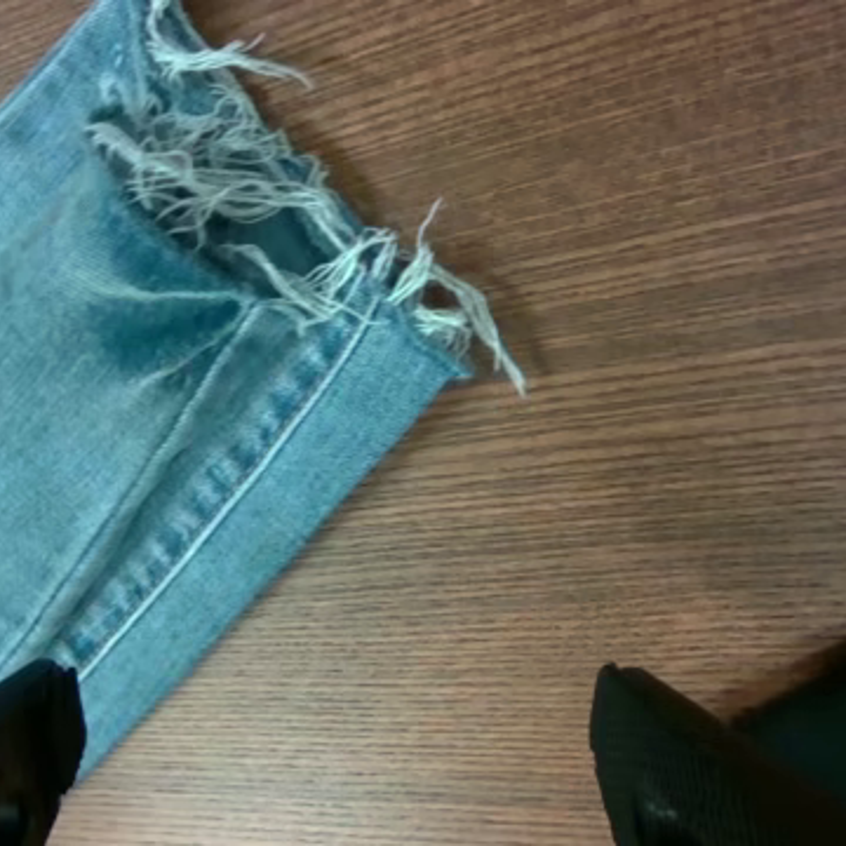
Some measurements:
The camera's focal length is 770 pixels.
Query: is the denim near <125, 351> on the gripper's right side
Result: no
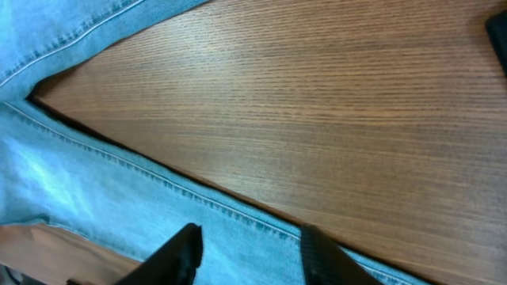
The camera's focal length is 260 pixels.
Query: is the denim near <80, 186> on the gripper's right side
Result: no
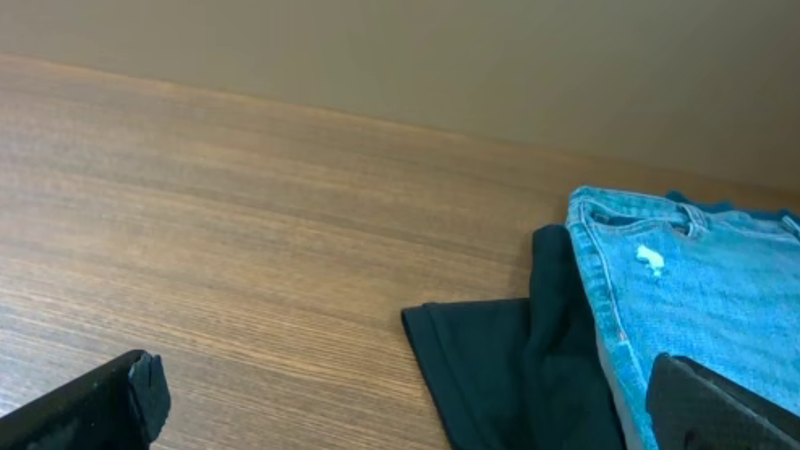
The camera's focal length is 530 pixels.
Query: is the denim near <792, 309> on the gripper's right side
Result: yes
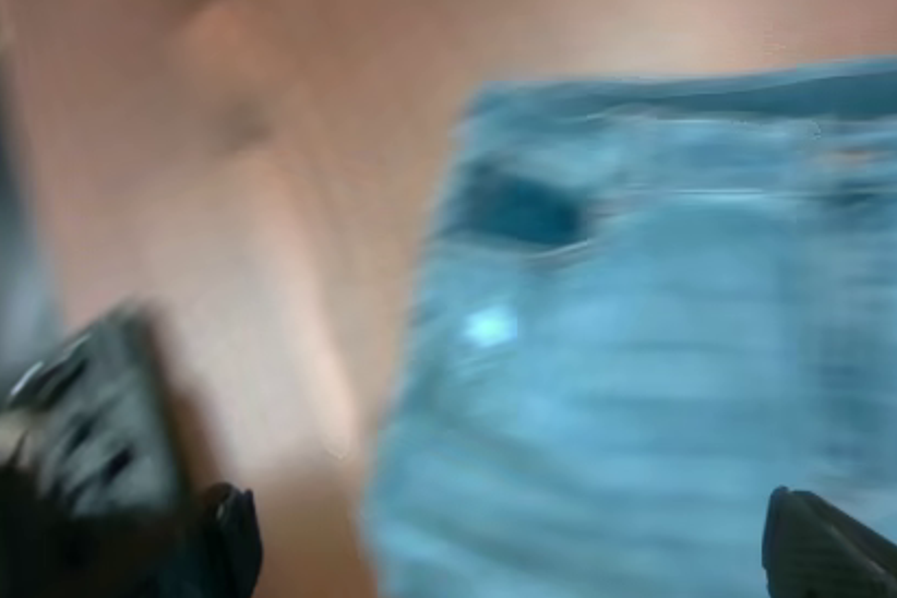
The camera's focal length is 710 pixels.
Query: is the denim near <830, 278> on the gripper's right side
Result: yes
